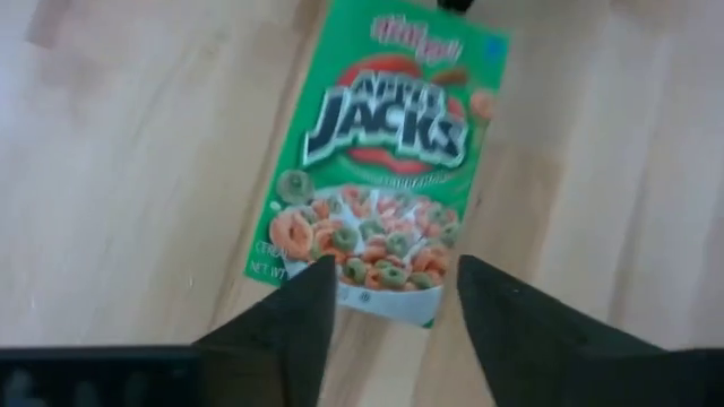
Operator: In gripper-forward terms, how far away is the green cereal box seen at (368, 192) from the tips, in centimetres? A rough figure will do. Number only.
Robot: 3
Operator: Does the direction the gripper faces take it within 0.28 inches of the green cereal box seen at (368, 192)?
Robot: Nope
